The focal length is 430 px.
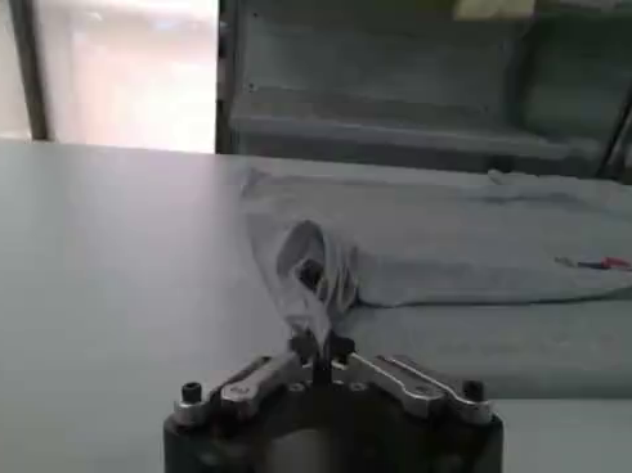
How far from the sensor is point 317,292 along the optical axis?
23.5 centimetres

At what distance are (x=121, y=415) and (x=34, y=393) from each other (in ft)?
0.135

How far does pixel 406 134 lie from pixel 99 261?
36.28 inches

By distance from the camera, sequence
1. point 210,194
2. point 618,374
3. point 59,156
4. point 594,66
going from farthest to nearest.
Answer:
point 594,66
point 59,156
point 210,194
point 618,374

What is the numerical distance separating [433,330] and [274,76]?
1.219 metres

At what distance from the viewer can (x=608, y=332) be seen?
0.267 m

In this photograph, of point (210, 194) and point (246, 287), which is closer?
point (246, 287)

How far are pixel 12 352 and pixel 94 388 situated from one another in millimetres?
50

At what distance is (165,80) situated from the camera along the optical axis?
146.4cm

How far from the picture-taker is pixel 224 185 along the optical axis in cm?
41.9

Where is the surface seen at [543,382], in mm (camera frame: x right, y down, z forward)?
(115, 74, 218)

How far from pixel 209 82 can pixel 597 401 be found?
149.0 cm

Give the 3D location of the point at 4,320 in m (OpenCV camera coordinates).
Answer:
(-0.163, 0.044, 0.212)

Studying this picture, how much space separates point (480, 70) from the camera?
4.562 ft

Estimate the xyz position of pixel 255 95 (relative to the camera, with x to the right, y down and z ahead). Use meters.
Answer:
(-0.173, -0.399, 1.199)

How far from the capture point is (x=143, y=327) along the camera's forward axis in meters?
0.222

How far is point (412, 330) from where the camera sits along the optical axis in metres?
0.233

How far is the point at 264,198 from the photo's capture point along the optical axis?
402 millimetres

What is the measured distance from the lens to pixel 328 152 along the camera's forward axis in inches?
55.45

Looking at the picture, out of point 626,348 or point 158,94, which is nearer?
point 626,348

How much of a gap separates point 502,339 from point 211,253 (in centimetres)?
19.2

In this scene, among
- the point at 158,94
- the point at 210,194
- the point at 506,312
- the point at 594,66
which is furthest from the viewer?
the point at 158,94

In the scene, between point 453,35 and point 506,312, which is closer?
point 506,312
